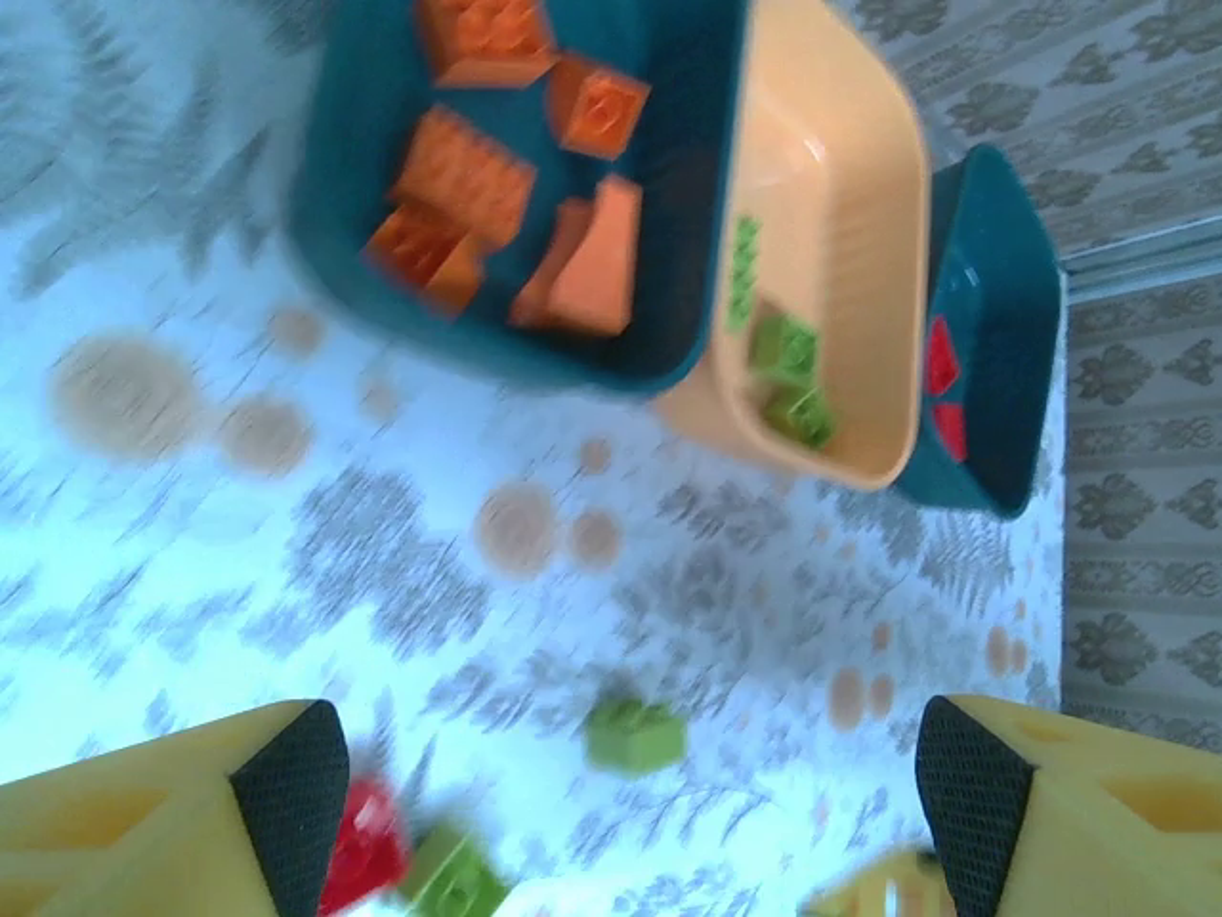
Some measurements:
(1) Toward the orange lego @ (596, 104), does the green lego @ (634, 740) need to move up or down in the image?
Solution: Up.
(2) Taking the green lego @ (634, 740) as the starting point, is the orange brick @ (455, 170) up or down in the frame?
Solution: Up.
(3) Do you think the green lego @ (634, 740) is narrow enough for the gripper fingers if they open to 3 in?
Solution: Yes.
(4) Quick one: the orange brick @ (455, 170) wider than 1.5 in?
Solution: Yes.
